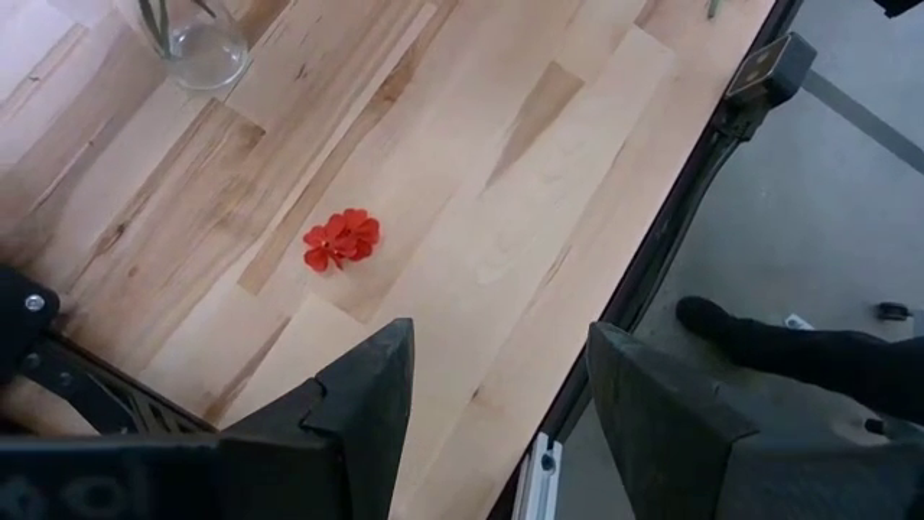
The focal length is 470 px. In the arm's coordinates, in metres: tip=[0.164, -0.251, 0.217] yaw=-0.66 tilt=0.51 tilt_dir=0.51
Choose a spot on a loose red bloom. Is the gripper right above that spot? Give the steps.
Loose red bloom: at (342, 240)
Spot straight below the gripper: (412, 329)
Gap right in the picture ≈ -0.048 m
Gap up in the picture ≈ 0.059 m
Picture right, in the arm's axes = (cos(yaw), sin(yaw)) = (cos(-0.66), sin(-0.66)) = (0.790, -0.613)
Picture up, in the arm's axes = (-sin(yaw), cos(yaw)) = (0.613, 0.790)
Move = gap right * picture right + gap up * picture up = -0.048 * (0.790, -0.613) + 0.059 * (0.613, 0.790) = (-0.002, 0.076) m
Target = tip + move = (0.164, -0.251) + (-0.002, 0.076) = (0.162, -0.175) m
Length of the move = sqrt((-0.002)^2 + 0.076^2) = 0.076 m
Lined up (within 0.02 m)? 0.076 >= 0.02, so no
